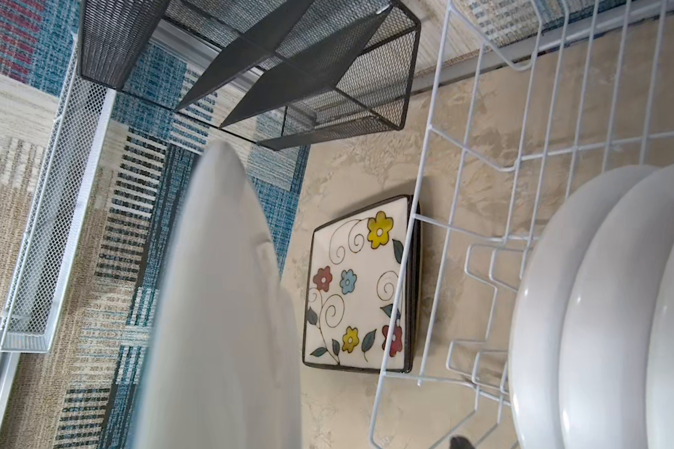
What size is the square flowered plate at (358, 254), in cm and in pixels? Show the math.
True size ~ 21.5 cm
Edge pixels: (356, 370), (367, 207)
Size in pixels = sqrt((367 - 356)**2 + (370 - 207)**2) = 163 px
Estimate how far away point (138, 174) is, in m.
0.602
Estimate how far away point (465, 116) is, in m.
0.442
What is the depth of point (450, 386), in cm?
39.2
